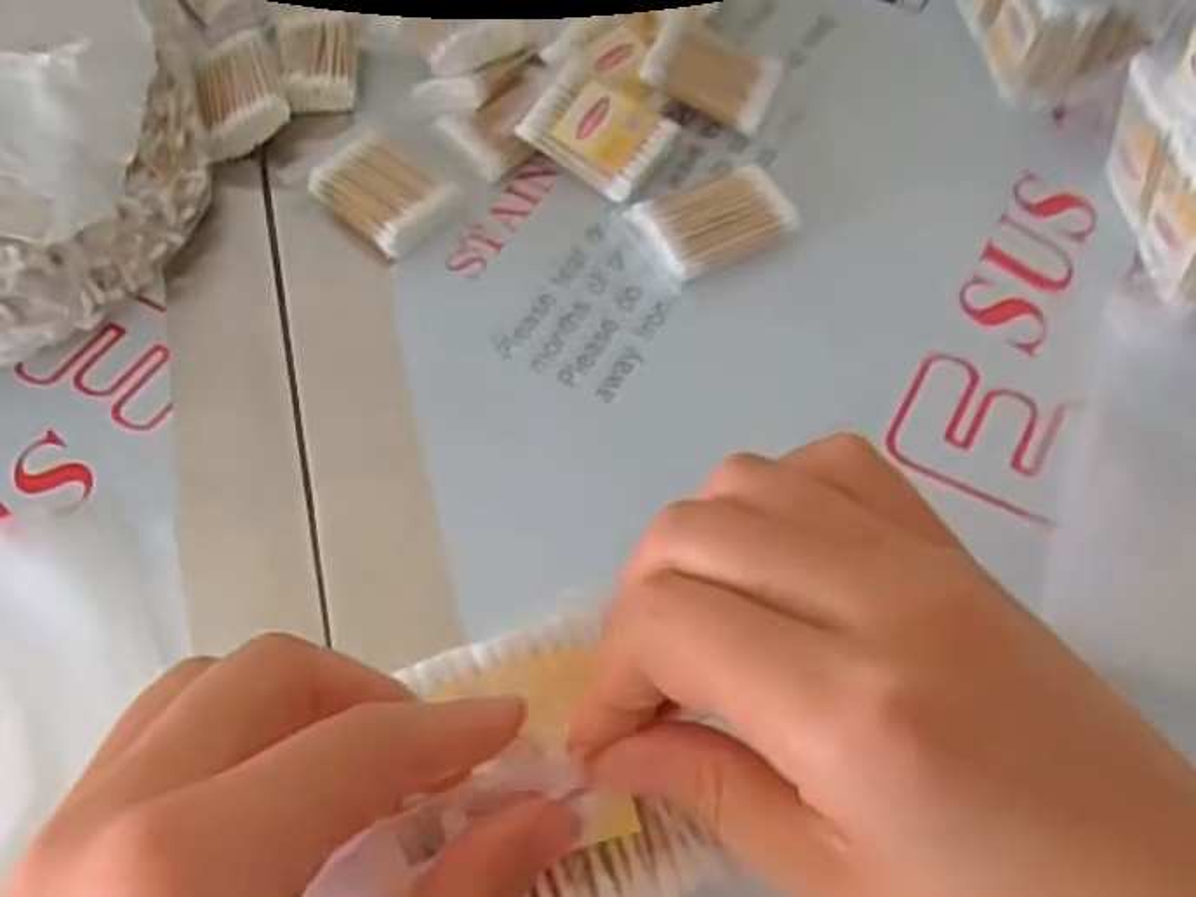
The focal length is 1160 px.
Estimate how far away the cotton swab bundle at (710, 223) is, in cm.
60.0
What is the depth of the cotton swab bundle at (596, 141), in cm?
62.9
